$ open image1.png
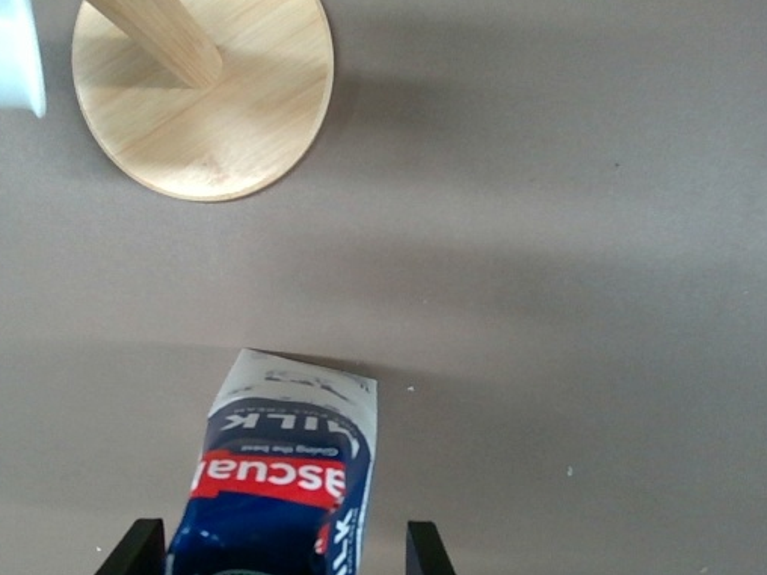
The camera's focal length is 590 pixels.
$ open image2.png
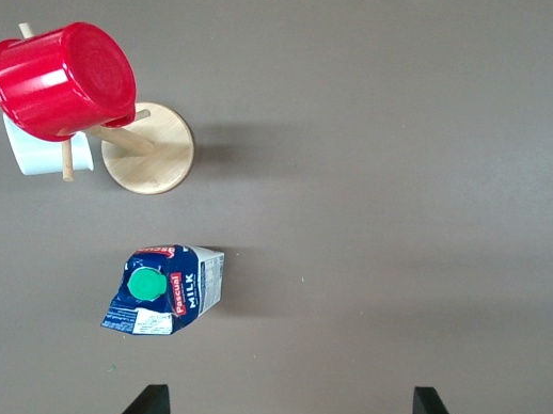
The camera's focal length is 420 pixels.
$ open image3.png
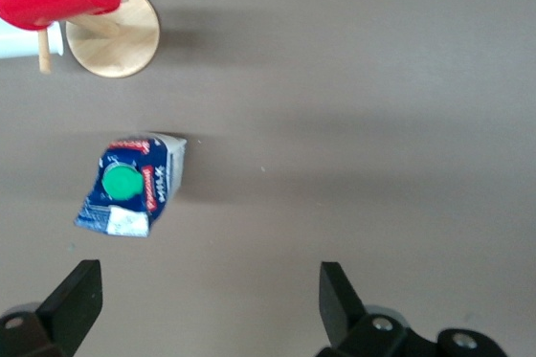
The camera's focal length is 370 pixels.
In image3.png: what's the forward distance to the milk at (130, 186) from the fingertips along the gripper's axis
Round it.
~0.18 m

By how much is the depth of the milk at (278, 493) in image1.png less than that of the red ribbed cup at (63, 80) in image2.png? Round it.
0.13 m

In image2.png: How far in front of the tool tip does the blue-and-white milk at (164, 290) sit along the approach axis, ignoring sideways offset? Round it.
~0.24 m

